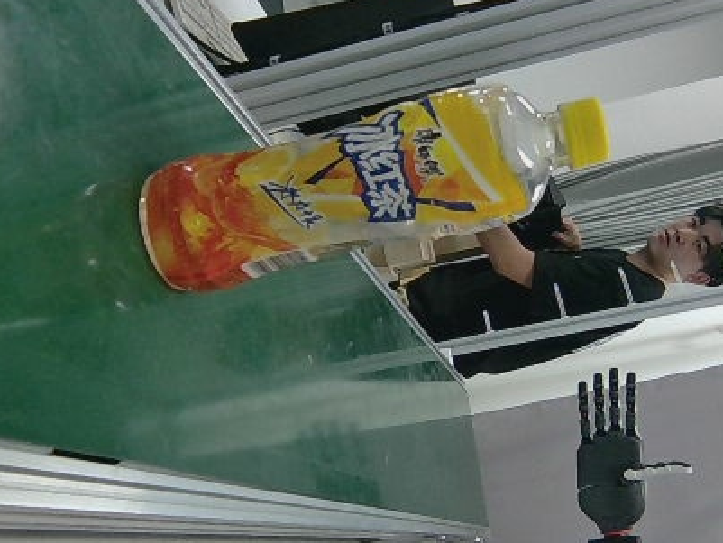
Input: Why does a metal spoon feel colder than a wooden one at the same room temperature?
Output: Metal conducts heat away from your hand faster than wood does.
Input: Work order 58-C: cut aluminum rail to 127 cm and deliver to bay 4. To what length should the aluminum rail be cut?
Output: 127 cm
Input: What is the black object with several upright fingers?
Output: A robotic hand
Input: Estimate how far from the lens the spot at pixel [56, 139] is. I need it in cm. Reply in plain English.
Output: The distance from the camera to the spot at pixel [56, 139] is 34.5cm.
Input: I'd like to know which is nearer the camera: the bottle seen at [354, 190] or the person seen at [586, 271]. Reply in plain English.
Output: In the comparison between the bottle seen at [354, 190] and the person seen at [586, 271], the closer to the camera is the bottle.
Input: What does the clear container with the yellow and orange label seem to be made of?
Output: Clear plastic
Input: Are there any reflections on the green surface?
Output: Yes, the green surface shows pale, glossy reflections of light.
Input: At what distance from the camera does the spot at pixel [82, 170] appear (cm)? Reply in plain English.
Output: The distance between the lens and the spot at pixel [82, 170] is 35.9cm.
